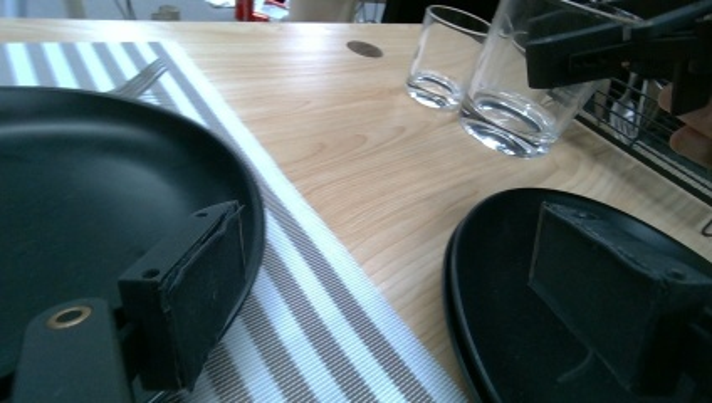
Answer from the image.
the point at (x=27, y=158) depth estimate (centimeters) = 20
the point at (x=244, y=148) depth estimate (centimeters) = 27
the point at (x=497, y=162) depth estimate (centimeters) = 34
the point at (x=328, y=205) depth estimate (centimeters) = 24
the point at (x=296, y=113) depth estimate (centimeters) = 32
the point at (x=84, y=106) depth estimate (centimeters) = 22
